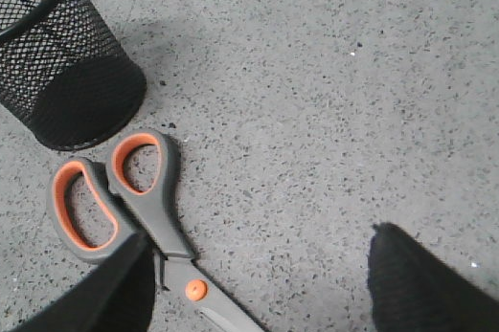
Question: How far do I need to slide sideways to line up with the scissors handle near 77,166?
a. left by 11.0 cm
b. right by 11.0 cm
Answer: a

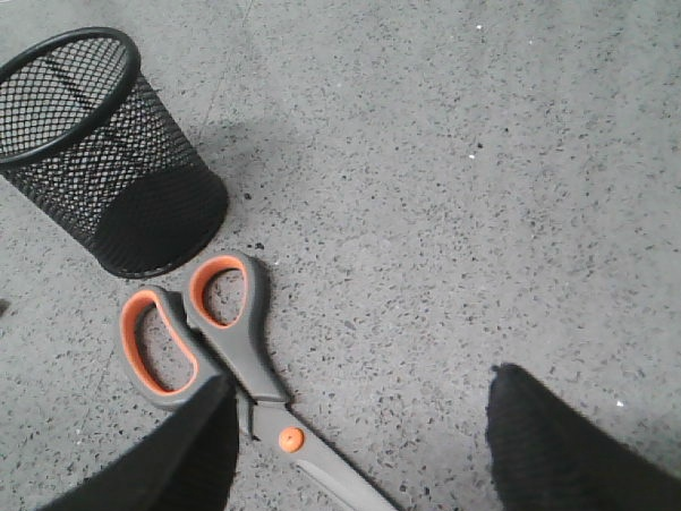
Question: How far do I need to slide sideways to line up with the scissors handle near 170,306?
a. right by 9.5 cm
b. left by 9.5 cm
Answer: b

